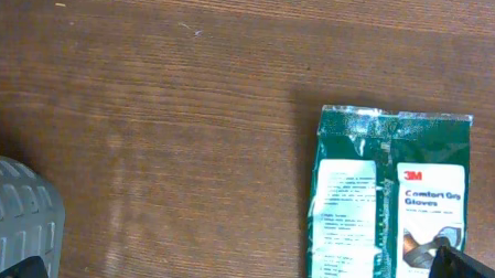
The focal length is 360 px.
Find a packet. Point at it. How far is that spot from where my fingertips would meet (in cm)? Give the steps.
Where the fingertips would meet: pixel (227, 275), depth ≈ 9.5 cm
Packet: pixel (388, 204), depth ≈ 29.6 cm
Forward = object depth - fingertip depth = 29.6 - 9.5 = 20.1 cm
Right of the fingertips ≈ 13.2 cm
Down from the fingertips ≈ 1.3 cm
Straight-line distance = √(forward² + right² + down²) = √(20.1² + 13.2² + 1.3²) = 24.1 cm
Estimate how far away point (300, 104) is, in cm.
31.6
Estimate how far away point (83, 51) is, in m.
0.32
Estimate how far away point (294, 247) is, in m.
0.31
